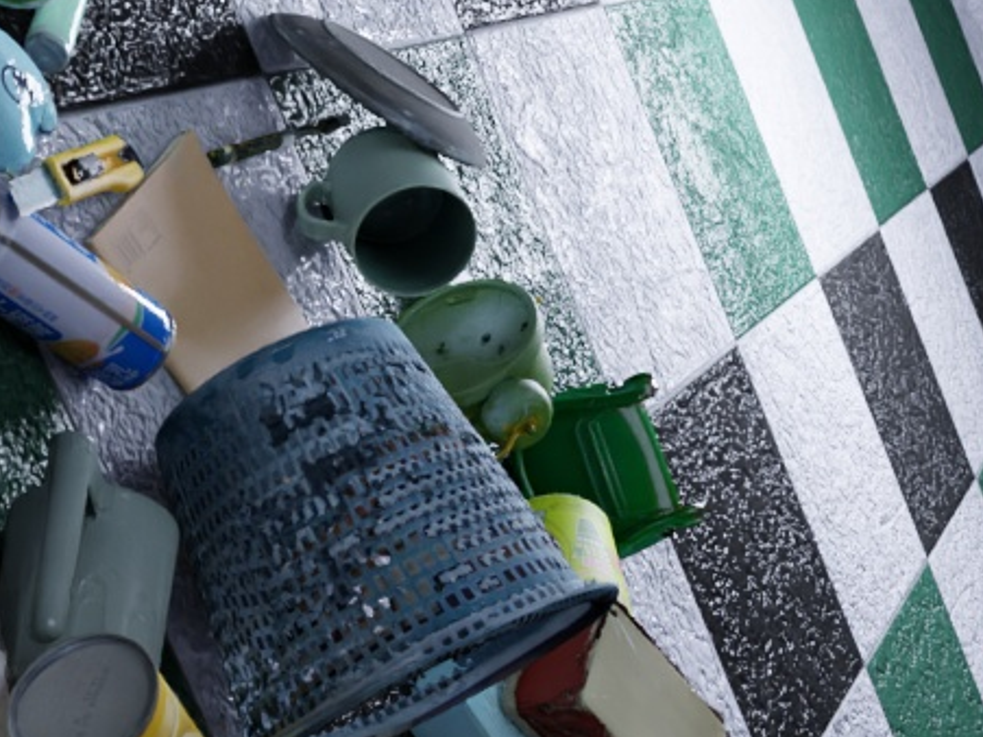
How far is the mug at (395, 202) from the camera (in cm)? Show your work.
Opposite edges: (327, 166), (470, 263)
Real span ≈ 11.4 cm
Span in pixels = sqrt((470 - 327)^2 + (263 - 166)^2) = 173 px
Focal length ≈ 2000 px
Distance = focal length * real span / span in pixels = 2000 * 11.4 / 173 = 131.8 cm
